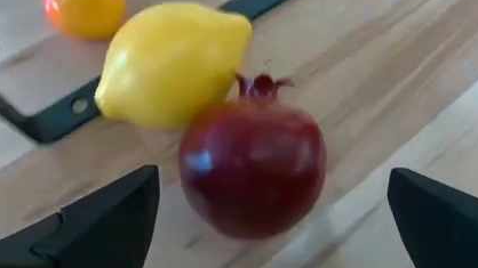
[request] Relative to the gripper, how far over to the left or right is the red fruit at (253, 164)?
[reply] Left 0.2 inches.
